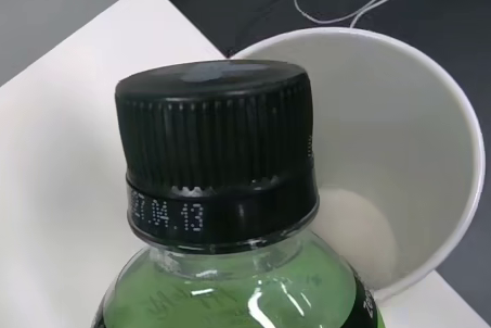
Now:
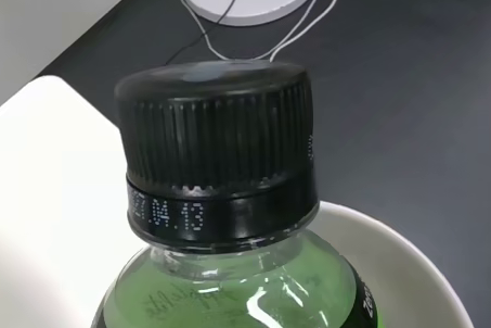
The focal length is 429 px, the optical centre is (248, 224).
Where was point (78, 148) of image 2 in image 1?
[165, 47]
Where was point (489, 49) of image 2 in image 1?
out of view
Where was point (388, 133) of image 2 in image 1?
hidden
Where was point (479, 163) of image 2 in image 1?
out of view
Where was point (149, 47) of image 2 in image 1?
[237, 2]
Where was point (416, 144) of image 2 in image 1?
out of view
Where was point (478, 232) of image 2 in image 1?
out of view
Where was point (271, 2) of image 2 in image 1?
out of view
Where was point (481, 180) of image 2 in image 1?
out of view
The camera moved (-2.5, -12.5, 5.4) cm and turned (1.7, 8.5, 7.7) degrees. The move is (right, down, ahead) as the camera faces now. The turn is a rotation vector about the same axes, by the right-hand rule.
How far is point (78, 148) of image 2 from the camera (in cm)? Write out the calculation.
Same point in image 1: (165, 47)
Lens distortion: small
Corrected for the turn = (165, 47) rotated by (-1.7, -8.5, -7.7) degrees = (75, 72)
Shift in y = 72 - 148 = -76 px
Pixels from centre = 72 - 224 = -152 px
Depth = (focal length * move down - pixels from centre * move ahead) / shift = (429 * (-12.5) - (-152) * 5.4) / (-76) = (-5362.5 - (-820.8)) / (-76) = -4541.7 / (-76) = 59.8 cm
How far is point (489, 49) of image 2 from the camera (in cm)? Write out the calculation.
Same point in image 1: out of view, so can't triangulate
Depth ~ 142.0 cm
